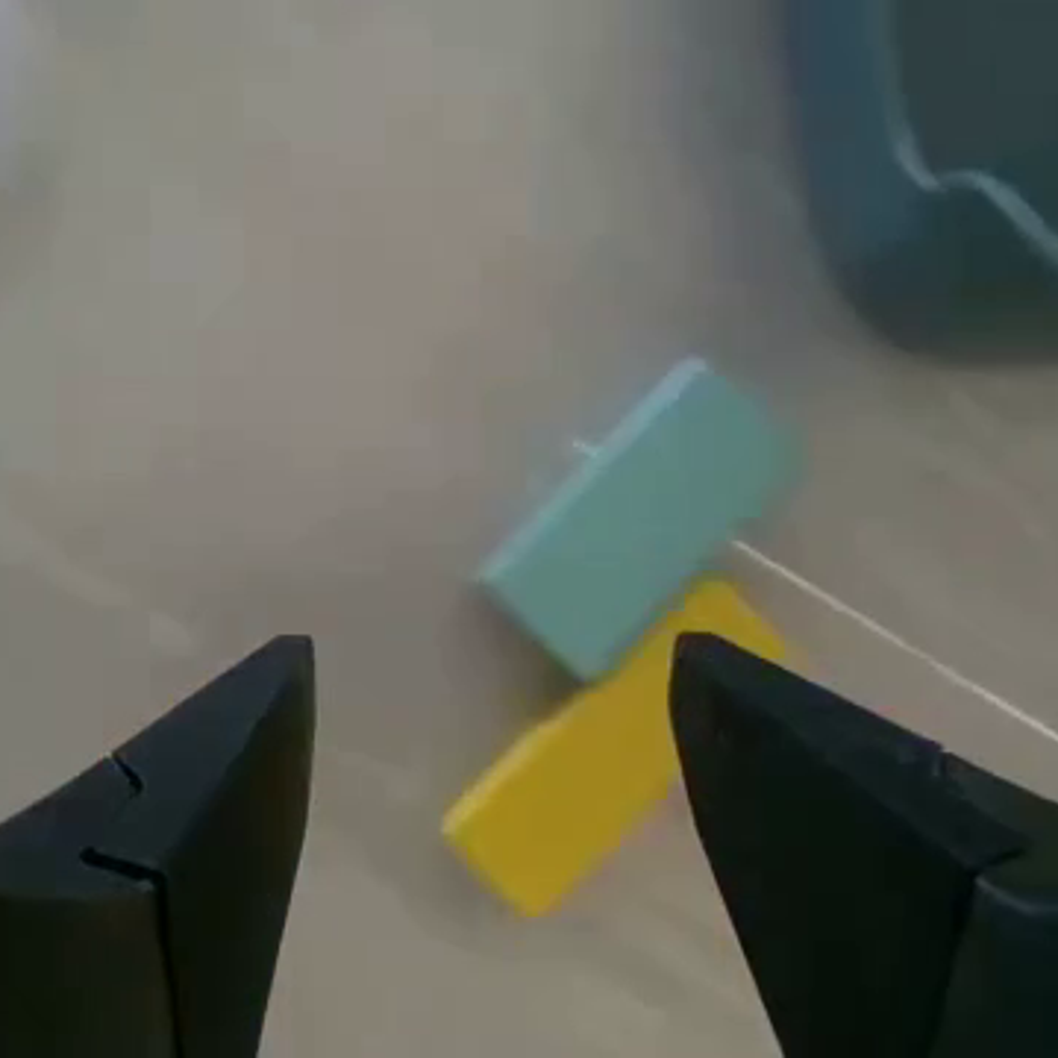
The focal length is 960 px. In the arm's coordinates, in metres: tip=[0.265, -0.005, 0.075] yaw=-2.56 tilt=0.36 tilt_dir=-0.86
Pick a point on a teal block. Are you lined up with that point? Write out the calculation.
Teal block: pixel (639, 559)
Where the gripper would land: (500, 619)
Gap right in the picture ≈ 0.025 m
Gap up in the picture ≈ 0.011 m
Picture right, in the arm's axes = (cos(yaw), sin(yaw)) = (cos(-2.56), sin(-2.56)) = (-0.836, -0.549)
Picture up, in the arm's axes = (-sin(yaw), cos(yaw)) = (0.549, -0.836)
Move = gap right × picture right + gap up × picture up = 0.025 × (-0.836, -0.549) + 0.011 × (0.549, -0.836) = (-0.015, -0.023) m
Target = tip + move = (0.265, -0.005) + (-0.015, -0.023) = (0.250, -0.028) m
Distance to move = √((-0.015)² + (-0.023)²) = 0.027 m
Lined up (within 0.02 m)? 0.027 ≥ 0.02, so no
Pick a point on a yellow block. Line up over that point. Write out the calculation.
Yellow block: pixel (592, 789)
Where the gripper would land: (500, 619)
Gap right in the picture ≈ 0.016 m
Gap up in the picture ≈ -0.030 m
Picture right, in the arm's axes = (cos(yaw), sin(yaw)) = (cos(-2.56), sin(-2.56)) = (-0.836, -0.549)
Picture up, in the arm's axes = (-sin(yaw), cos(yaw)) = (0.549, -0.836)
Move = gap right × picture right + gap up × picture up = 0.016 × (-0.836, -0.549) + (-0.030) × (0.549, -0.836) = (-0.030, 0.016) m
Target = tip + move = (0.265, -0.005) + (-0.030, 0.016) = (0.235, 0.011) m
Distance to move = √((-0.030)² + 0.016²) = 0.034 m
Lined up before the move (within 0.02 m)? 0.034 ≥ 0.02, so no
